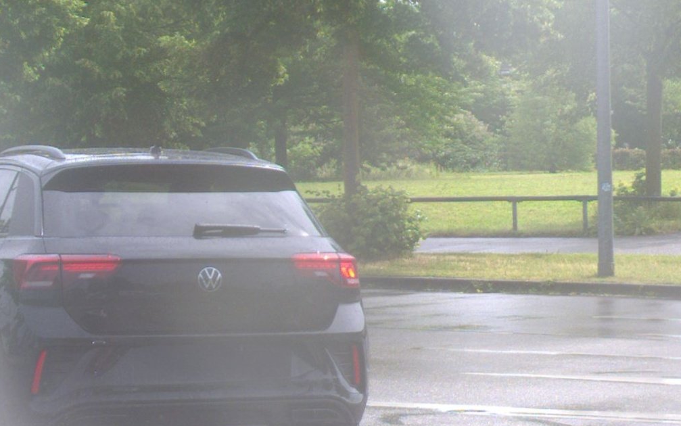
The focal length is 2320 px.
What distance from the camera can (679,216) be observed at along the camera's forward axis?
39822 mm

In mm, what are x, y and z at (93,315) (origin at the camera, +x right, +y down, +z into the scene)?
(-1041, 429, 9772)

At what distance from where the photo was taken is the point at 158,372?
9772mm

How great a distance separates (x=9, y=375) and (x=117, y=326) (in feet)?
2.69

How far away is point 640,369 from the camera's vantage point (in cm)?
1714

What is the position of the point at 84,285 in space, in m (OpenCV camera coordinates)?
(-1.08, 0.30, 9.84)

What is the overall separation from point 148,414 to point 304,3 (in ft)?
74.8

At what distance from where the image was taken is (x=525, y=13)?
31.6 m

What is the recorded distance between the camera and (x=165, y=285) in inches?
385

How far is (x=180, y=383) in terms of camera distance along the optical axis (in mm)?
9829

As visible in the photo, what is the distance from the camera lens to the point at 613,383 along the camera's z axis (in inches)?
615

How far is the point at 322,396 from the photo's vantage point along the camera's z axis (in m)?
10.1

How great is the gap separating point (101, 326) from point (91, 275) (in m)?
0.23

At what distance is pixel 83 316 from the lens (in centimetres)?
981

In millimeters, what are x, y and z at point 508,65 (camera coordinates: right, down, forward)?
(2445, -2124, 33724)
